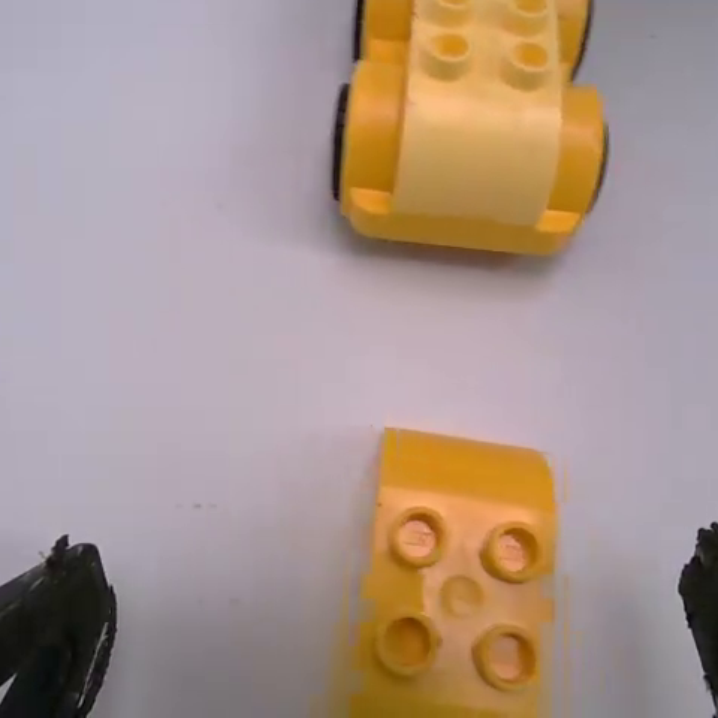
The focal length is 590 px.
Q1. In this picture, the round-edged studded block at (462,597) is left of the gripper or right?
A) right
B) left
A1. A)

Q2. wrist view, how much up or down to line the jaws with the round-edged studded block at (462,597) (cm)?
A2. 0.2 centimeters down

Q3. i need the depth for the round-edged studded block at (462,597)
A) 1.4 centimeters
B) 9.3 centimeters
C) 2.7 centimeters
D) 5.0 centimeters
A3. B)

